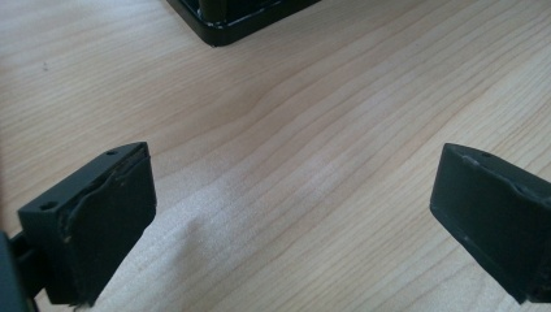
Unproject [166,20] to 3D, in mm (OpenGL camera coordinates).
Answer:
(-68, 85, -176)

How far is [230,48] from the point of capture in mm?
169

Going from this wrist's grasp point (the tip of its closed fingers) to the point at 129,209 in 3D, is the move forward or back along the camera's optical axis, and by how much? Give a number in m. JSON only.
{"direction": "back", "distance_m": 0.029}

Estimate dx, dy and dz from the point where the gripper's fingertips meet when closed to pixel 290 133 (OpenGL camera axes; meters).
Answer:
(0.003, 0.007, -0.038)

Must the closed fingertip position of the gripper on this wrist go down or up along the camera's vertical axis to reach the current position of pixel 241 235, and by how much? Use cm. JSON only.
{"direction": "down", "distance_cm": 3.9}

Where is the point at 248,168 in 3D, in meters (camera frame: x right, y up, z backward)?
(-0.013, -0.006, -0.136)

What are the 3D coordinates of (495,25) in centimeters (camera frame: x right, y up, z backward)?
(15.3, 9.1, -19.4)

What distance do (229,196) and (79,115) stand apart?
0.089m

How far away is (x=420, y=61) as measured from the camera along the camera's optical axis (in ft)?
0.572

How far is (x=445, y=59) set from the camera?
176mm

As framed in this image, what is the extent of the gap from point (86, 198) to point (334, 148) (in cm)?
10.9

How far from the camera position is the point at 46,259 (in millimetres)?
58

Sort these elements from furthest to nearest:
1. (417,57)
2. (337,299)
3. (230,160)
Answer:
(417,57) > (230,160) > (337,299)

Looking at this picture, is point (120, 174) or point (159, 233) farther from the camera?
point (159, 233)

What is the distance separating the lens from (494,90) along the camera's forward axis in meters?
0.168

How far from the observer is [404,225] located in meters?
0.129

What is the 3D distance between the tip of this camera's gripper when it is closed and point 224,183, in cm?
4.1

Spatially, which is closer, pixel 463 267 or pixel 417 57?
pixel 463 267

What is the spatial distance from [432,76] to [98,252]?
7.31 inches

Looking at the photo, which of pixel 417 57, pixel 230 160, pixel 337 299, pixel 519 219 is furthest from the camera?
pixel 417 57

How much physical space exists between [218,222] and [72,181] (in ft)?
0.218

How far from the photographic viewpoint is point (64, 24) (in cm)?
16.8

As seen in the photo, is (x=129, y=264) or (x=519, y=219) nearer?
(x=519, y=219)

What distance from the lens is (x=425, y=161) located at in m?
0.144

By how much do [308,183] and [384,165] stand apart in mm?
40

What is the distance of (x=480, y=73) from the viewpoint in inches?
6.82

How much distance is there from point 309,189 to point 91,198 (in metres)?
0.091
